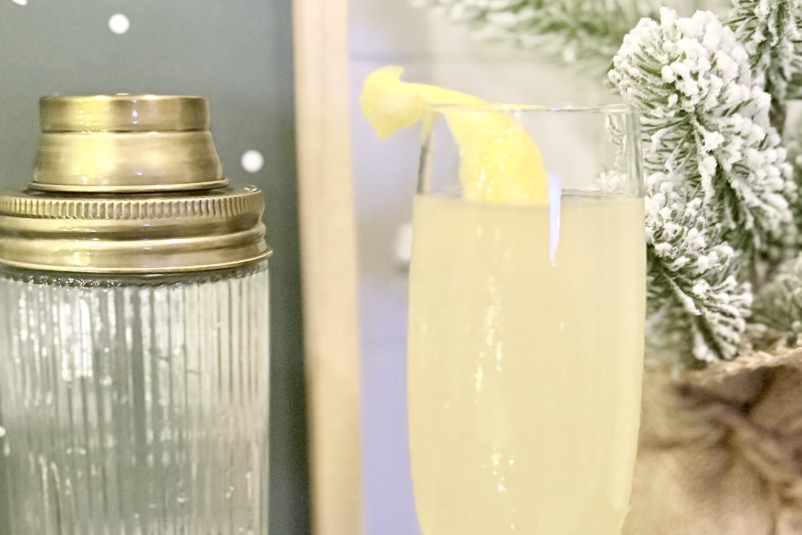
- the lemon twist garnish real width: 0.02 metres
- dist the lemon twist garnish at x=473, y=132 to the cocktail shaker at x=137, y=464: 0.13 metres
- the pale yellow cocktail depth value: 0.42 metres
